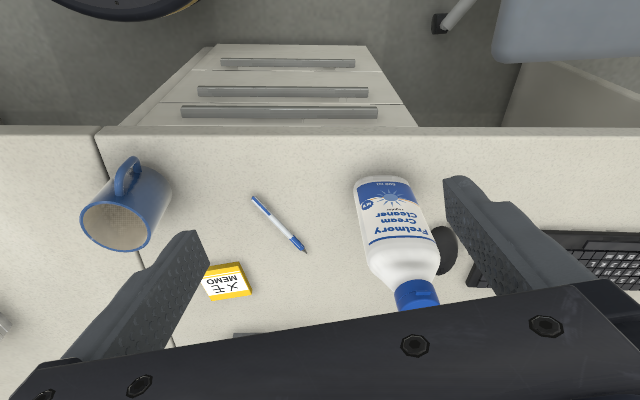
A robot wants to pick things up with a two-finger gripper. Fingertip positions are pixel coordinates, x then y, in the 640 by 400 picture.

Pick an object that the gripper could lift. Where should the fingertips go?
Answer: [[95, 186], [161, 228]]

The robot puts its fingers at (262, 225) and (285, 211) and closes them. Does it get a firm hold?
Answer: Yes

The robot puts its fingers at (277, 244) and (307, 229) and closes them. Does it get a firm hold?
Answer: Yes

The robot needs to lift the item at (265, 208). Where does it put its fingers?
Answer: [[272, 230], [290, 221]]

